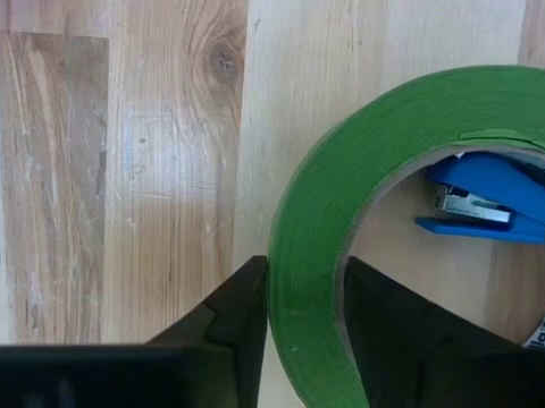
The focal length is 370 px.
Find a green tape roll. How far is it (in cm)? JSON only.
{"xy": [517, 107], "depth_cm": 9.5}
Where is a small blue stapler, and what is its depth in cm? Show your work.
Location: (489, 193)
Endpoints: (492, 238), (500, 157)
Size in the image = sqrt((500 - 492)**2 + (238 - 157)**2) = 81 px
Physical size ~ 2.3 cm
Distance = focal length * physical size / size in the image = 370 * 2.3 / 81 = 10.5 cm
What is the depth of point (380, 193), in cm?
9.7
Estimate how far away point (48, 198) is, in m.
0.121
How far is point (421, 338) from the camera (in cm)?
6.3
